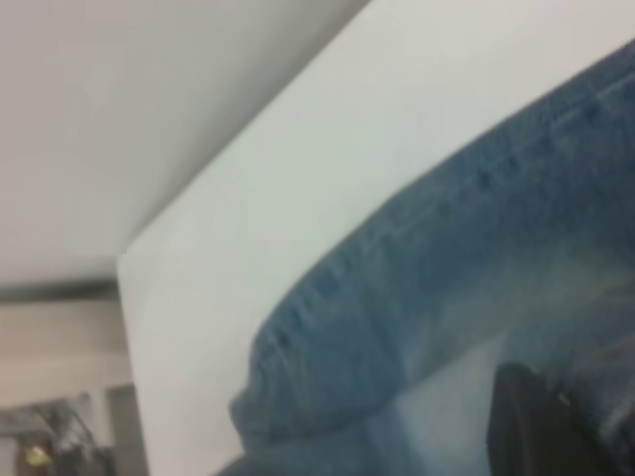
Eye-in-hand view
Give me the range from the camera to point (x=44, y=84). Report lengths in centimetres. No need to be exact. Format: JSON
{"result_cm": 44}

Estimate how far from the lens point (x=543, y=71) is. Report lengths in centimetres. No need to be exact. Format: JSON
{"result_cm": 32}

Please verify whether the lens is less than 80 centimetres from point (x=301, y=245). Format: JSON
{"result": true}

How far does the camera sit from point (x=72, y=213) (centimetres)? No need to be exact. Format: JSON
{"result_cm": 66}

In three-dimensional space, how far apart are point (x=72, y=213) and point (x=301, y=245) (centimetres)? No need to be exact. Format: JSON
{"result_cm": 29}

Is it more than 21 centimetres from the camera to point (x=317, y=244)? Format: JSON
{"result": true}

